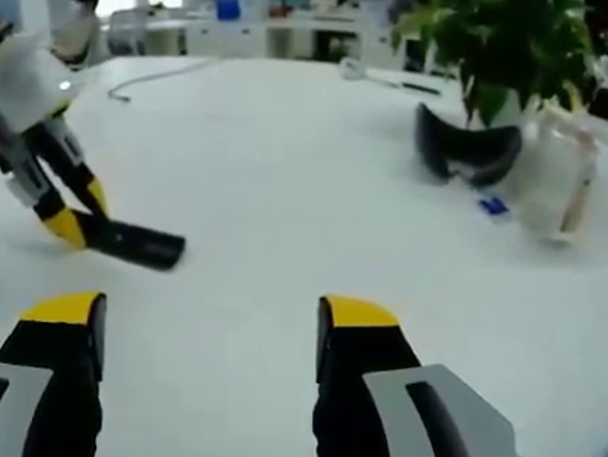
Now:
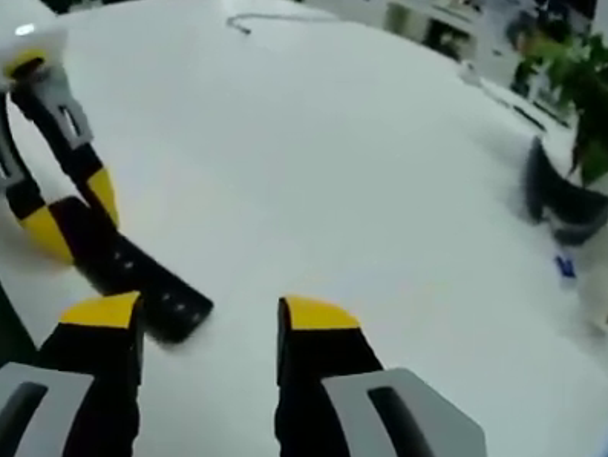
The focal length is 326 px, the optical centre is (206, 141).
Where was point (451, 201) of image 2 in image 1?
[348, 193]
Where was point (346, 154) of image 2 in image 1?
[234, 185]
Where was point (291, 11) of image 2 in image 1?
[171, 66]
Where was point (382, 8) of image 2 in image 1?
[262, 36]
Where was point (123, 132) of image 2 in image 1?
[29, 222]
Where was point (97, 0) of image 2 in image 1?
out of view
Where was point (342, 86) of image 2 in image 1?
[223, 124]
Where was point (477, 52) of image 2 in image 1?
[363, 46]
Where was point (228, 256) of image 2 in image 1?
[139, 306]
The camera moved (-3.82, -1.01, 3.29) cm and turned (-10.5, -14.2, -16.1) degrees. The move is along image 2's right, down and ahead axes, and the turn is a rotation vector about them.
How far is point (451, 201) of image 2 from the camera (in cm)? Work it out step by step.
Same point in image 1: (348, 193)
Lens distortion: too large to triangulate
Depth ≈ 28.7 cm
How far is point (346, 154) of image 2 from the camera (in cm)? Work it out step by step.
Same point in image 1: (234, 185)
Lens distortion: too large to triangulate
Depth ≈ 35.1 cm
